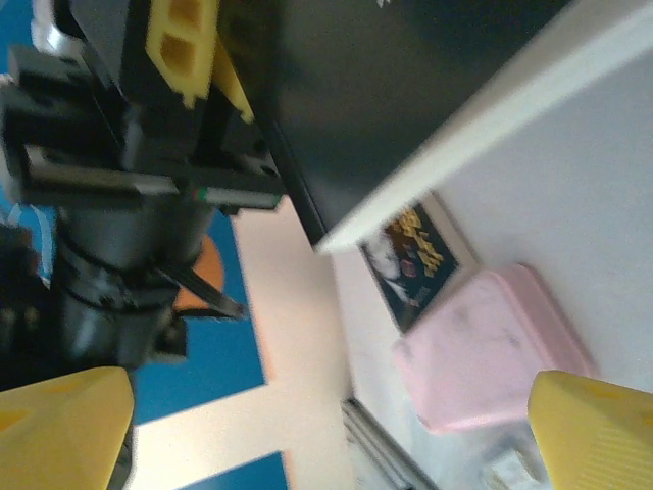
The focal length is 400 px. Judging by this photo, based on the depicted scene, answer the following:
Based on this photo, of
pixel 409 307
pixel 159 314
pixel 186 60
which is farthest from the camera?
pixel 409 307

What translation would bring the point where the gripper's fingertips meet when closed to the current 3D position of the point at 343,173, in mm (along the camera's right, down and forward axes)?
(2, -48, -12)

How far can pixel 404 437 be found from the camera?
50.1cm

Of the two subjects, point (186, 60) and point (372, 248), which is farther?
point (372, 248)

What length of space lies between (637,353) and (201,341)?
563 mm

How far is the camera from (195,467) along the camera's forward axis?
0.64 m

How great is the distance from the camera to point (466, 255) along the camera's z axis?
30.6 cm

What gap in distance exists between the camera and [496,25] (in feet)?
0.17

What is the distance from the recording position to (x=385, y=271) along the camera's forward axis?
0.42 metres

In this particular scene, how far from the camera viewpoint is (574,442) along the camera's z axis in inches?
3.10

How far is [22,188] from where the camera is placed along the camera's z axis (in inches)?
4.20

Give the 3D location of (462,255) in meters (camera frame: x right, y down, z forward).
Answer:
(0.105, 0.008, 0.305)

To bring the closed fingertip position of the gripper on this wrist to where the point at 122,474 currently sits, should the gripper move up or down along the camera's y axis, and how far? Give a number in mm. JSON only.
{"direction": "down", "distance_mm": 81}

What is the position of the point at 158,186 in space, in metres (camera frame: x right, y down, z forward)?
(-0.055, -0.020, 0.134)

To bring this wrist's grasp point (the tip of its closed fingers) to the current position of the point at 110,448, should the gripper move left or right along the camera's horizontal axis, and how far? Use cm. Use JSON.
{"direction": "left", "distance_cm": 4.8}

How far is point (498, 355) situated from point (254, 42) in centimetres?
24.1

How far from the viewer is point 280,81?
0.306ft

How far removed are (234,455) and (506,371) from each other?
55.5 cm

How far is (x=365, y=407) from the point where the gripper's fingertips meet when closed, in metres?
0.57

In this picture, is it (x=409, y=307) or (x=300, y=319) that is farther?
(x=300, y=319)

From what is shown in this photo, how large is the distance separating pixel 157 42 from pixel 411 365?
0.34 meters

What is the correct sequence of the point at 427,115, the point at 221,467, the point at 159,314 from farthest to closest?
the point at 221,467 > the point at 159,314 > the point at 427,115

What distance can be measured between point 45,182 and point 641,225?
241 mm

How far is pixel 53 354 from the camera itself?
184mm

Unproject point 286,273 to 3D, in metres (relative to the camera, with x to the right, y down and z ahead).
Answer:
(-0.064, 0.047, 0.668)

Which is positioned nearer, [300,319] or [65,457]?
[65,457]
